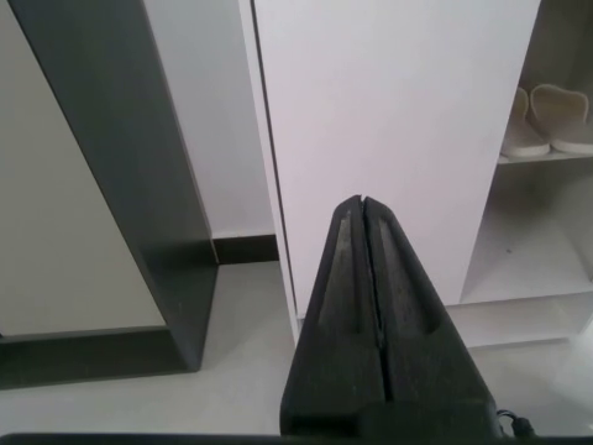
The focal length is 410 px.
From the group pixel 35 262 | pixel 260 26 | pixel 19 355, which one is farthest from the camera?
pixel 19 355

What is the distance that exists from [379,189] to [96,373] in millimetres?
584

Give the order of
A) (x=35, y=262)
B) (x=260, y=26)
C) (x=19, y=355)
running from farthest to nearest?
(x=19, y=355), (x=35, y=262), (x=260, y=26)

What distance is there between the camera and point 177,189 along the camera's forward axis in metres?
0.695

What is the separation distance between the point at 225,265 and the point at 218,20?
0.503 meters

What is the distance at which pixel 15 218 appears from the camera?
491mm

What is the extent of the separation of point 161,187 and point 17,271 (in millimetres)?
209

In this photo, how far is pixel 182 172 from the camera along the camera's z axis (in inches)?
28.46

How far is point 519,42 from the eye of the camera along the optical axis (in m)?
0.356

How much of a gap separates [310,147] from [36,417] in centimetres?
64.7

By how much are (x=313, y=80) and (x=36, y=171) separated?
312 millimetres

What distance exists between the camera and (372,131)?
0.415 meters

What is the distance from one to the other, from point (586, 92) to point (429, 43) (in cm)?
41.8

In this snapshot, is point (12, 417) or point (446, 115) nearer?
point (446, 115)

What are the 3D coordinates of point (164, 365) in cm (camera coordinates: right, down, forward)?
(-22.4, 24.6, 70.5)

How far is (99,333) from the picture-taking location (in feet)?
2.062

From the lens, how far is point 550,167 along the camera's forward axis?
705mm

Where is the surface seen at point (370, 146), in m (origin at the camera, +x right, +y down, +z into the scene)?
(0.080, -0.081, 0.425)

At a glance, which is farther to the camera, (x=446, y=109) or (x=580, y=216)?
(x=580, y=216)

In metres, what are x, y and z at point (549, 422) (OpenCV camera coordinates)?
(0.400, 0.316, 0.593)

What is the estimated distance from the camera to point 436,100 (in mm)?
393

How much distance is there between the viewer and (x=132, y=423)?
2.175 feet

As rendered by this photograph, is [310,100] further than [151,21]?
No
